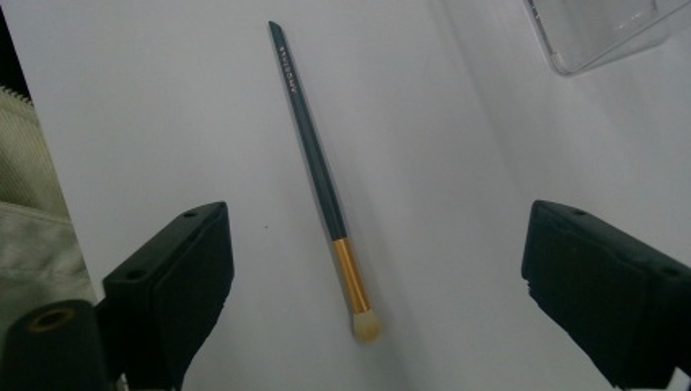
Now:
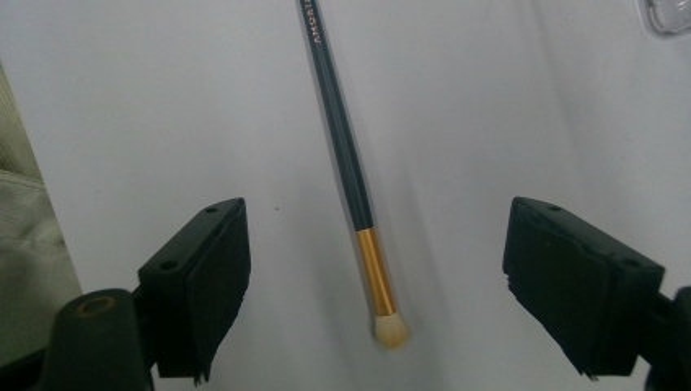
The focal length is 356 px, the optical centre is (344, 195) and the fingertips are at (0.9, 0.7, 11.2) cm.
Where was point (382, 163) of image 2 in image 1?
[351, 184]
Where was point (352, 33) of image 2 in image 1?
[322, 83]
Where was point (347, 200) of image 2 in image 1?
[324, 216]
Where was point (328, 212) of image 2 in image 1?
[308, 227]
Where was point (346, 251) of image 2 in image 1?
[325, 259]
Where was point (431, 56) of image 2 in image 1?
[387, 97]
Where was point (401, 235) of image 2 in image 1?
[371, 243]
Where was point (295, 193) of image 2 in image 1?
[280, 212]
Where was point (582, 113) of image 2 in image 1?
[512, 136]
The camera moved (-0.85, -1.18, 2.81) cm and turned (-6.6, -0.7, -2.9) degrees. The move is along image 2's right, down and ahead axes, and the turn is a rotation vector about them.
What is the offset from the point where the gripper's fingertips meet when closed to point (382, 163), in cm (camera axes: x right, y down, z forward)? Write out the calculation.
Same point in image 1: (351, 184)
Lens distortion: small
With the camera's turn undone = (351, 184) rotated by (6.6, 0.7, 2.9) degrees = (357, 143)
Disparity in x = 357 − 382 = -25 px
Pixels from centre = 357 − 344 = 13 px
Depth = (focal length × move right − pixels from centre × move ahead) / disparity = (356 × (-0.85) − 13 × 2.81) / (-25) = (-302.6 − 36.53) / (-25) = -339.13 / (-25) = 13.6 cm
Right of the camera = (x − centre x) × depth / focal length = (382 − 344) × 13.6 / 356 = 1.5 cm
Down from the camera = (y − centre y) × depth / focal length = (163 − 195) × 13.6 / 356 = -1.2 cm
Offset = (right, down, depth) − fingertips = (1.5, -1.2, 13.6) − (0.9, 0.7, 11.2) = (0.6, -1.9, 2.4) cm
Would the fingertips close on that exact spot? no
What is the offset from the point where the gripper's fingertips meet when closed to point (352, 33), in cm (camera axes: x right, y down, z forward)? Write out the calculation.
Same point in image 1: (322, 83)
Lens distortion: small
With the camera's turn undone = (322, 83) rotated by (6.6, 0.7, 2.9) degrees = (332, 35)
Disparity in x = 332 − 352 = -20 px
Pixels from centre = 332 − 344 = -12 px
Depth = (focal length × move right − pixels from centre × move ahead) / disparity = (356 × (-0.85) − (-12) × 2.81) / (-20) = (-302.6 − (-33.72)) / (-20) = -268.88 / (-20) = 13.4 cm
Right of the camera = (x − centre x) × depth / focal length = (352 − 344) × 13.4 / 356 = 0.3 cm
Down from the camera = (y − centre y) × depth / focal length = (33 − 195) × 13.4 / 356 = -6.1 cm
Offset = (right, down, depth) − fingertips = (0.3, -6.1, 13.4) − (0.9, 0.7, 11.2) = (-0.6, -6.8, 2.2) cm
Would the fingertips close on that exact spot? no
